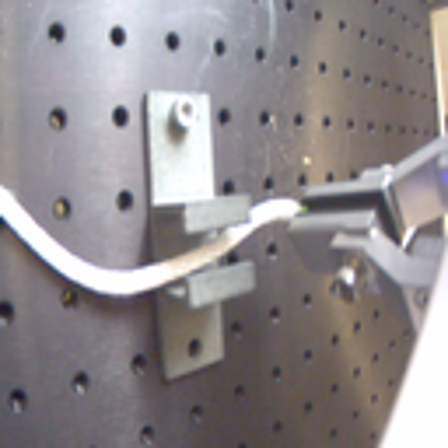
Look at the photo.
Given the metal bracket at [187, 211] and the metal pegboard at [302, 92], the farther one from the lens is the metal pegboard.
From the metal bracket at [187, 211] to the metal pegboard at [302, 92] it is 10.8 centimetres.
